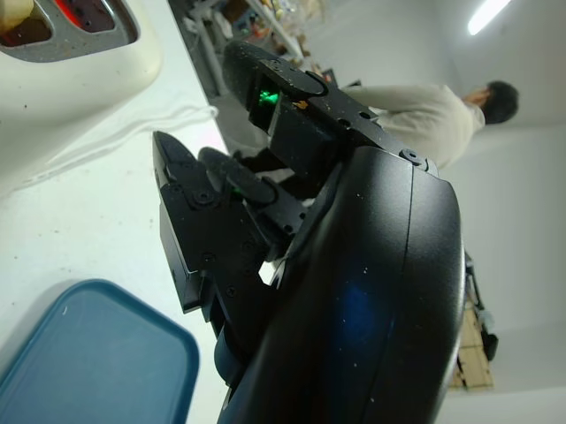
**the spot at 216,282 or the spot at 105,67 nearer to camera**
spot at 216,282

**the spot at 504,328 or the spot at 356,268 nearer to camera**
spot at 356,268

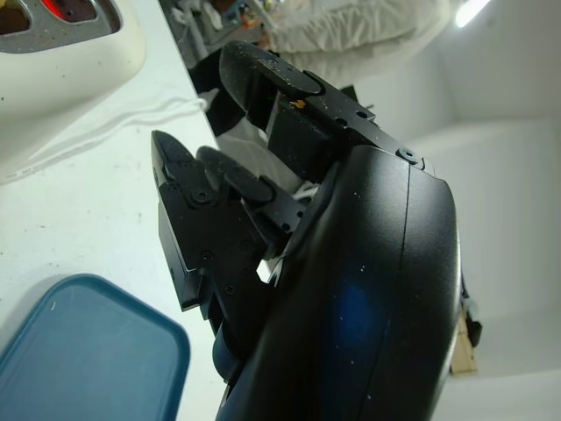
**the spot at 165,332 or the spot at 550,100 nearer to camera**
spot at 165,332

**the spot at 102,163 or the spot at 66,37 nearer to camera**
spot at 66,37

